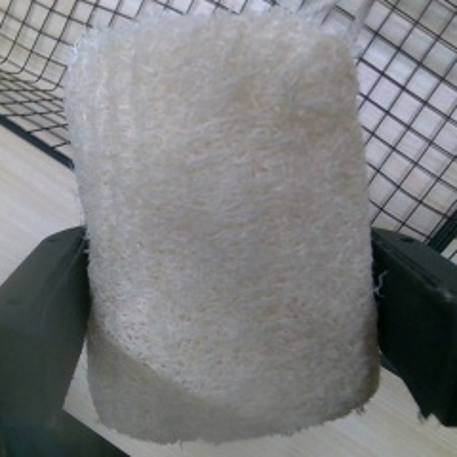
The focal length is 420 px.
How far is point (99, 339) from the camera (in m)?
0.082
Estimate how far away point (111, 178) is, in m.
0.074
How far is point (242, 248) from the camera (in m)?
0.073
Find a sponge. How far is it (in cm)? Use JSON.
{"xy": [219, 153], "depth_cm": 7.0}
